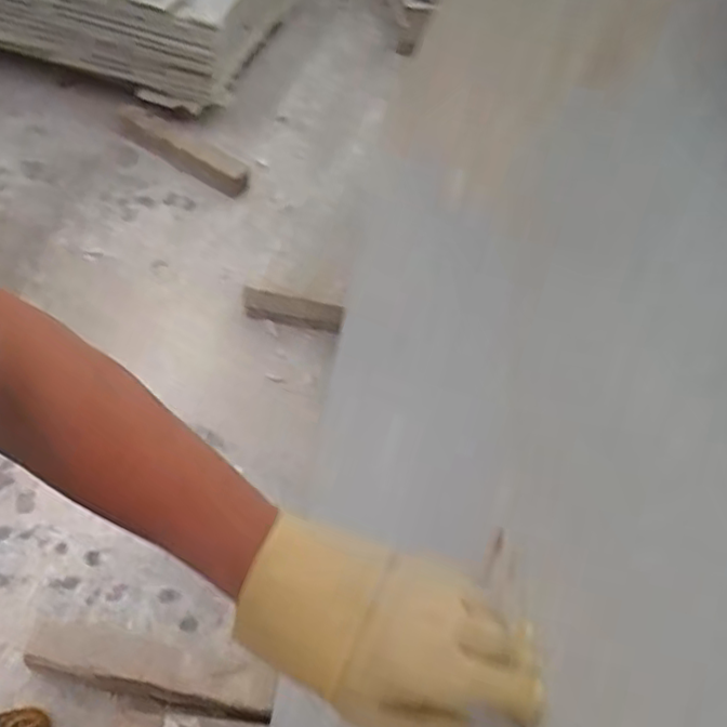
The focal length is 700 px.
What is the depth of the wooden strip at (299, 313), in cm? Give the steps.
Edges: (242, 300), (342, 319)
Physical size ≈ 23.3 cm
Size in the image = √((342 - 242)² + (319 - 300)²) = 102 px
Distance = focal length · physical size / size in the image = 700 · 23.3 / 102 = 159.9 cm
